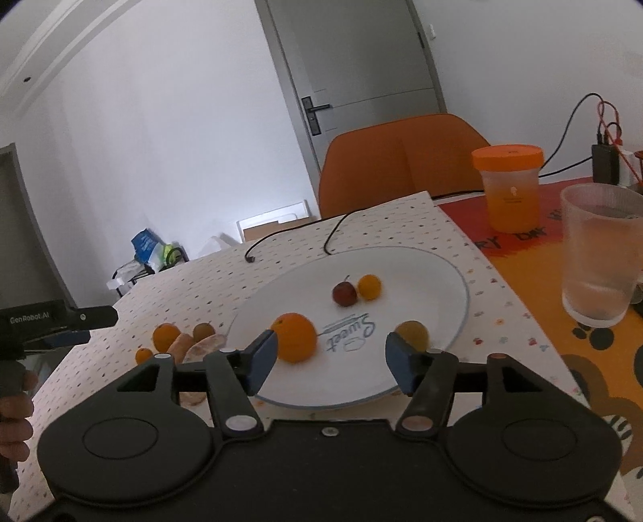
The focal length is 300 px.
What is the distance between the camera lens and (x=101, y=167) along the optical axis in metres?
1.656

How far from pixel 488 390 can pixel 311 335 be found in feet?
0.611

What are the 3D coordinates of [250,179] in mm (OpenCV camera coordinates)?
(-491, -530, 1737)

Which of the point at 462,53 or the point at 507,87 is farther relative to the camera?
the point at 462,53

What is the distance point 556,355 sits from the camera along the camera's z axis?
6.47 inches

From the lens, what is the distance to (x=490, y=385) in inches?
2.66

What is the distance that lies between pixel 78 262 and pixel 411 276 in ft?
9.513

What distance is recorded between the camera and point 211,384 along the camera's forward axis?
0.237 feet

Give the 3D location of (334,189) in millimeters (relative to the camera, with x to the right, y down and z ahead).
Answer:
(9, -186, 710)

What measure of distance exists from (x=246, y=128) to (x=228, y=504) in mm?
1846

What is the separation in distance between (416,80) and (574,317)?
169.3 centimetres

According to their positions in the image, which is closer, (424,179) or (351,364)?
(351,364)

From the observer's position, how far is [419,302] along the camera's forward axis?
0.263m

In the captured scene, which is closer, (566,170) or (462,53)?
(566,170)

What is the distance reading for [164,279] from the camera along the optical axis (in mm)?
587

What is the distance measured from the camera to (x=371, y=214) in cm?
53.8

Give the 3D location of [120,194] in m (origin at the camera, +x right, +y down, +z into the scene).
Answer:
(-1.536, -0.524, 1.758)

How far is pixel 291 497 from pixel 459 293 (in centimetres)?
20.8

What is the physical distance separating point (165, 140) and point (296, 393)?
197.5cm

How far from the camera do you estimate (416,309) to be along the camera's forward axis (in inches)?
10.19

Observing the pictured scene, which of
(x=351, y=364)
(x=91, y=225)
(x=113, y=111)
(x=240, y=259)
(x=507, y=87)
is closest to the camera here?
(x=351, y=364)

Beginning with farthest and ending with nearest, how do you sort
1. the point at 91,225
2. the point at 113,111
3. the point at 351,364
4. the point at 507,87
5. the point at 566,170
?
the point at 91,225 > the point at 113,111 > the point at 507,87 > the point at 566,170 > the point at 351,364

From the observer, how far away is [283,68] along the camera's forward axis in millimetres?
1424
